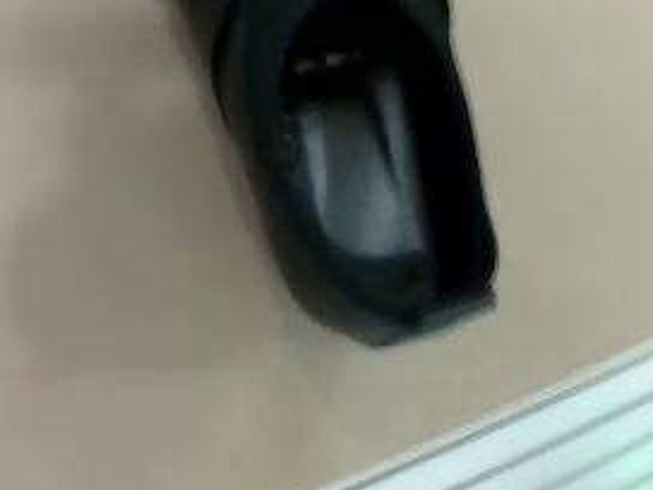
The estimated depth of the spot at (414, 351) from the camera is 0.358 m.
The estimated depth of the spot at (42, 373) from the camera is 0.311 m.
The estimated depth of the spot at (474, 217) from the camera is 0.257 m.
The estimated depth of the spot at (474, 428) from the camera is 0.535 m.
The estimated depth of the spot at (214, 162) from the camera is 0.323 m.
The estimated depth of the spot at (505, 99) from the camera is 0.358 m.
